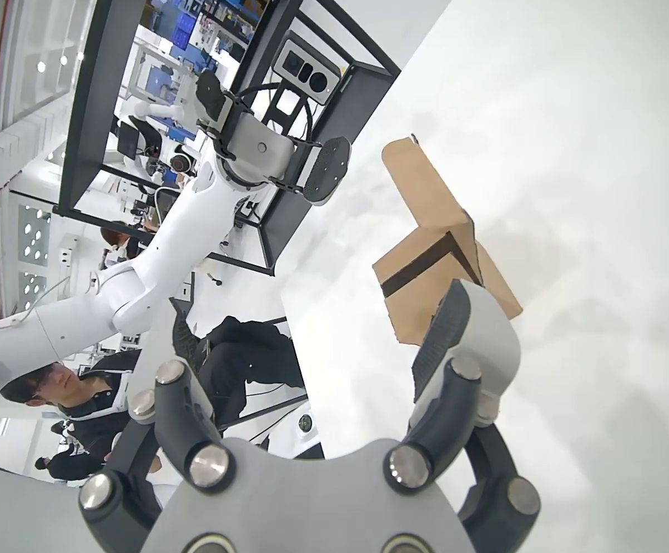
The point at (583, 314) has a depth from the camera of 20 centimetres.
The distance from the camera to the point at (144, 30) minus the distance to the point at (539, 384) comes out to 288 centimetres.
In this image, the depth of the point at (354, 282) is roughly 41 centimetres.
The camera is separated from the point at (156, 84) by 350 centimetres.
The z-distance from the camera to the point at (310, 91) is 26 centimetres.
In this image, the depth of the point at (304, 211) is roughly 99 centimetres.
